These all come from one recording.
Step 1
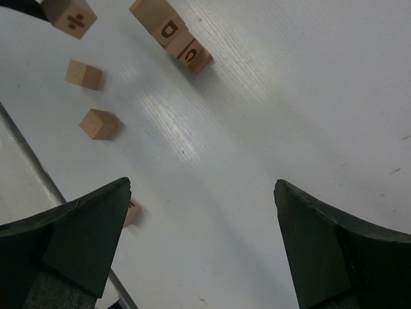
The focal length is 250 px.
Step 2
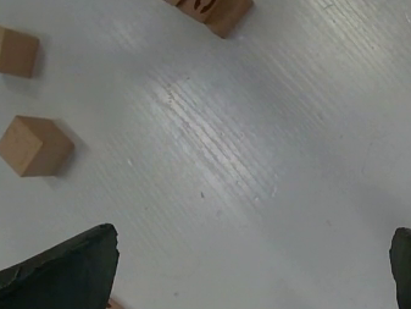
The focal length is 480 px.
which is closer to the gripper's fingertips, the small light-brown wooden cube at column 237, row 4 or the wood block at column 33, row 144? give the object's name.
small light-brown wooden cube
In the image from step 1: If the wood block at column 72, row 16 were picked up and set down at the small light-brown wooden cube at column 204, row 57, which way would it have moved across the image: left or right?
right
